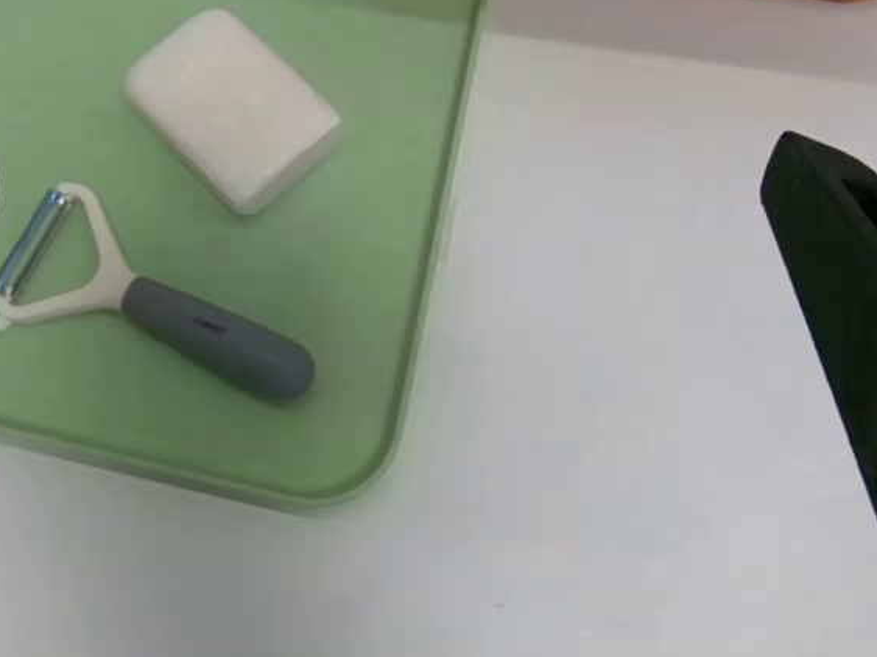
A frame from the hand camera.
Prompt: Give me a length estimate for the white soap-like block.
Response: 8.9 cm.

Prompt: will need to grip the white soap-like block, how wide is it
Response: 6.0 cm.

Prompt: Camera distance of the peeler?
Response: 40.0 cm.

